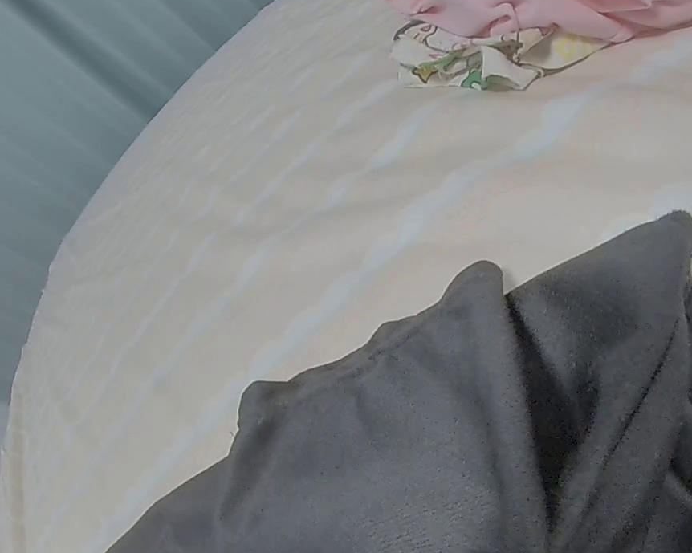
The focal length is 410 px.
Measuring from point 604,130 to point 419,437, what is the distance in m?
0.153

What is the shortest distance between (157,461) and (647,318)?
303mm

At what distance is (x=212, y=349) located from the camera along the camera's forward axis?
28.2 cm

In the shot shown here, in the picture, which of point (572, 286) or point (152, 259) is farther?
point (152, 259)

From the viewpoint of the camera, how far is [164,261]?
0.435 meters

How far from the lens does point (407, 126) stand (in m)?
0.261

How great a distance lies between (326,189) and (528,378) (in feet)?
0.653

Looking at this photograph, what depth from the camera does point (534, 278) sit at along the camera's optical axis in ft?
0.437

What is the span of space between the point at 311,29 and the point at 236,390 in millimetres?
510

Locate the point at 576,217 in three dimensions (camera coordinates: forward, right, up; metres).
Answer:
(0.148, 0.087, 0.027)

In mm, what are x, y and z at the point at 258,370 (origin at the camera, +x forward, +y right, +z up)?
(235, -49, -49)

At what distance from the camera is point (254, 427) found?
18.0cm

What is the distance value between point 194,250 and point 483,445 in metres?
0.332

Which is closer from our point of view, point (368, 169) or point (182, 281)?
point (368, 169)

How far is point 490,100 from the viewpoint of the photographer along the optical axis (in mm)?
222

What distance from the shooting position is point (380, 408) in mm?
147

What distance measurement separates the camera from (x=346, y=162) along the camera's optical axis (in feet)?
0.929

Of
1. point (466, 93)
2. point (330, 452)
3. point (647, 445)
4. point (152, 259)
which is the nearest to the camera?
point (647, 445)

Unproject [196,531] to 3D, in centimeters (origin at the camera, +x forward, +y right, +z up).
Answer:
(18.4, -8.1, -11.4)

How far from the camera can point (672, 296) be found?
9.8 centimetres

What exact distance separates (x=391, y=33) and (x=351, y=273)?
0.270m

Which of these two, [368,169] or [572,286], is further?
[368,169]

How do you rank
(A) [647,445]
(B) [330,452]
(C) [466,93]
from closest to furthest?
1. (A) [647,445]
2. (B) [330,452]
3. (C) [466,93]
